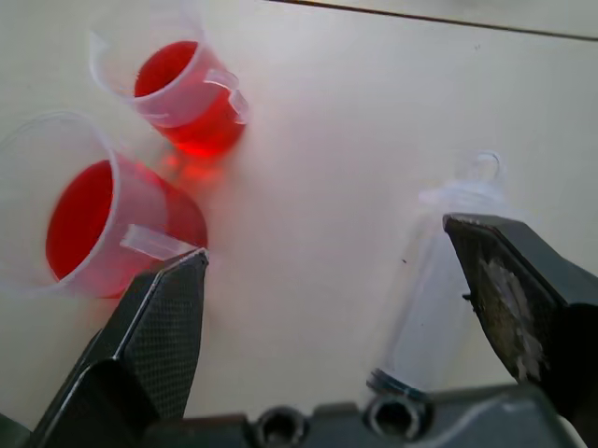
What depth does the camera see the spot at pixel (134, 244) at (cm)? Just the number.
18.8
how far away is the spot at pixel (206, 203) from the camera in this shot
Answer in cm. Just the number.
26.1
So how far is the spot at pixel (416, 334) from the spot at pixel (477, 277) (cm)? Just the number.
14.2
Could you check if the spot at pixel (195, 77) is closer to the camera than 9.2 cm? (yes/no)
no
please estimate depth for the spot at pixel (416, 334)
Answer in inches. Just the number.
8.4
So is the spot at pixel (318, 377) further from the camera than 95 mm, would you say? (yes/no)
yes
